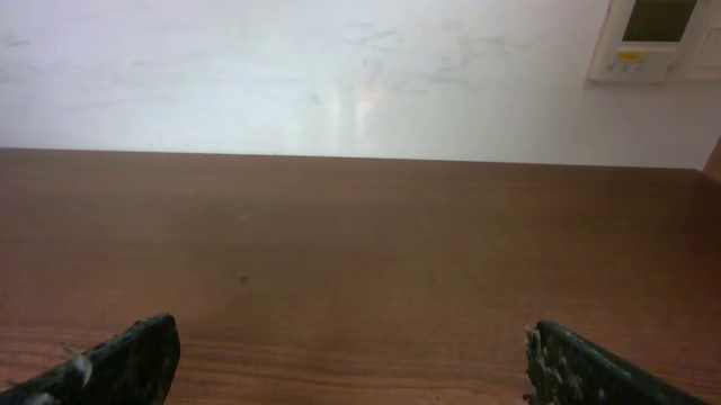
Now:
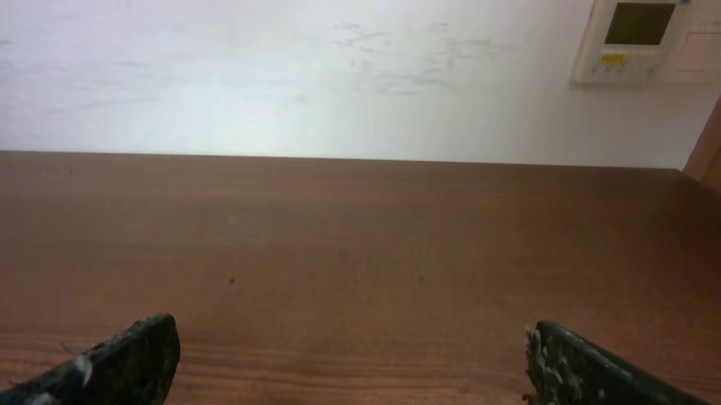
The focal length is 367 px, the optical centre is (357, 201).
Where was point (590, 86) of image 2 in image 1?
[606, 84]
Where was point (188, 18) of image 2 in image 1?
[202, 17]
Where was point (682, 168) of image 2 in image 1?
[701, 168]
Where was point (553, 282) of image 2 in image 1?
[568, 284]
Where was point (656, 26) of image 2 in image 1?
[676, 23]
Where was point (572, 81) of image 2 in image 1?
[588, 79]
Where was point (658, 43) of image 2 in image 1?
[678, 40]
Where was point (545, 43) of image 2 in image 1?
[560, 41]
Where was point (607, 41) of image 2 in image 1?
[625, 38]
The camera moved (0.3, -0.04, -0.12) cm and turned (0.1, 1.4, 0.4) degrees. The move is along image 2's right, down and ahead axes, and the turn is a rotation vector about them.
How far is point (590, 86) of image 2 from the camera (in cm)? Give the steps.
Same point in image 1: (606, 84)
Lens distortion: small
Without the rotation = (606, 84) rotated by (-0.1, -1.4, -0.4) degrees = (592, 85)
Disparity in x = 592 - 590 = 2 px, too small to triangulate
Depth by eye ≈ 56.5 cm
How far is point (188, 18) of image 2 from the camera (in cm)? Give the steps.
Same point in image 1: (202, 17)
Lens distortion: small
Without the rotation = (202, 17) rotated by (-0.1, -1.4, -0.4) degrees = (190, 17)
Disparity in x = 190 - 188 = 2 px, too small to triangulate
Depth by eye ≈ 52.3 cm
